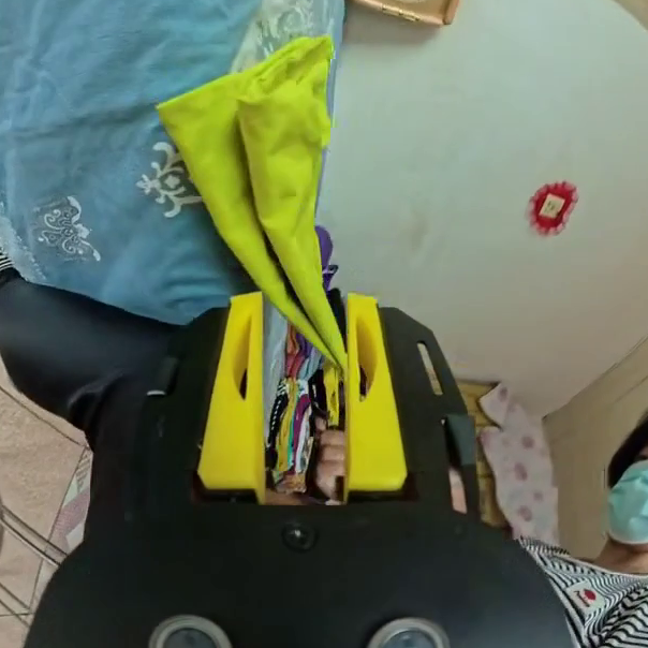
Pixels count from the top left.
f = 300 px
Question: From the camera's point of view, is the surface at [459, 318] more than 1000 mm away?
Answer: yep

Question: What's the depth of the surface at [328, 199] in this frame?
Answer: 134.5 cm

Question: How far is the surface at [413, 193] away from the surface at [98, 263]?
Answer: 134.8 cm

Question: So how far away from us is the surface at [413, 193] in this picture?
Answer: 129.7 cm

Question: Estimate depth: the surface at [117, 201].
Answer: 19.9 cm

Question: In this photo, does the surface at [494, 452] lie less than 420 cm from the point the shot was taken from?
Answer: yep

